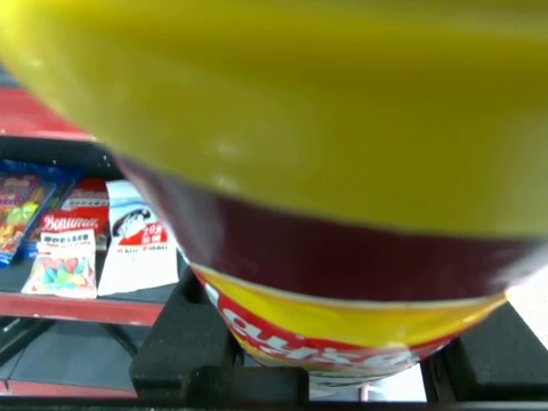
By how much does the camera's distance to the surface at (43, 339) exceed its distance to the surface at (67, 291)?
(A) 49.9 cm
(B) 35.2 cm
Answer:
B
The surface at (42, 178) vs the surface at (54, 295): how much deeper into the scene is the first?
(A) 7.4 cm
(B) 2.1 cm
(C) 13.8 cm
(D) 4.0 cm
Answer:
C
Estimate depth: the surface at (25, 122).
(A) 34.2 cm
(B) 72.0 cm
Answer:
A
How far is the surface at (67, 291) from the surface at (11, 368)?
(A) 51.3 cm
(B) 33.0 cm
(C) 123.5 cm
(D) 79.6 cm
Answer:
A
